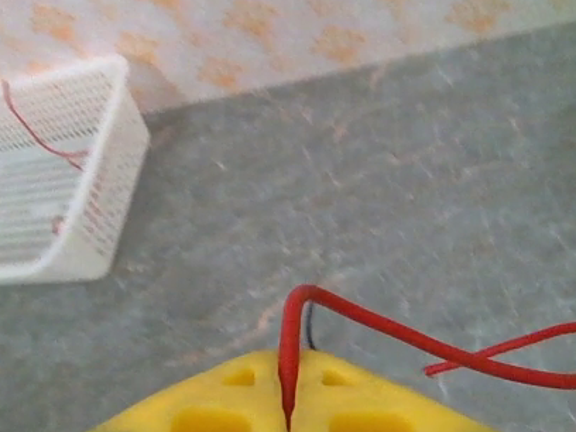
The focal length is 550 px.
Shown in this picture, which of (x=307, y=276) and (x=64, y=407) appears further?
(x=64, y=407)

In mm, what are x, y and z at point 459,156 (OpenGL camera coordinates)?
(153, 54, -486)

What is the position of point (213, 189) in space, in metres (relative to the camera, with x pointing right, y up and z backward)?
(-0.079, 0.029, -0.592)

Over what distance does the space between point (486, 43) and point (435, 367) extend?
0.320 m

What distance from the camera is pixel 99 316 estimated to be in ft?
1.883

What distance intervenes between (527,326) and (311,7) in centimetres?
34.6

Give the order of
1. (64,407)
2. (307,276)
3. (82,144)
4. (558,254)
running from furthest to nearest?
(82,144) → (64,407) → (307,276) → (558,254)

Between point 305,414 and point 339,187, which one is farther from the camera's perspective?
point 339,187

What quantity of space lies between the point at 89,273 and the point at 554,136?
458 mm

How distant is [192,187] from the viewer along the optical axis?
60.6cm

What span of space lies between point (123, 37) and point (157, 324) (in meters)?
0.309

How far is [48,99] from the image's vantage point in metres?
0.676

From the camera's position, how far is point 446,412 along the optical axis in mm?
73

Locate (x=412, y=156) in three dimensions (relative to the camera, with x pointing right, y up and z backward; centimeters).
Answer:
(11.5, 5.6, -50.6)

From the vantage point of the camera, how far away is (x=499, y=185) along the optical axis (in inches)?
18.01

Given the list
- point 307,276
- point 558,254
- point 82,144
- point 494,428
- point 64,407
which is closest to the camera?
point 494,428

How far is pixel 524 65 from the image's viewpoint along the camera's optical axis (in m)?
0.501

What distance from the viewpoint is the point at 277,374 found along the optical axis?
0.084 m

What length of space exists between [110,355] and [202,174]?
206 mm

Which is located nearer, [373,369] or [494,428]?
[494,428]

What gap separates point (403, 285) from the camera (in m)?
0.453

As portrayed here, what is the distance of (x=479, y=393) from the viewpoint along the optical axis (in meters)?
0.393

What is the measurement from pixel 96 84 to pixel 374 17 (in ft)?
1.083
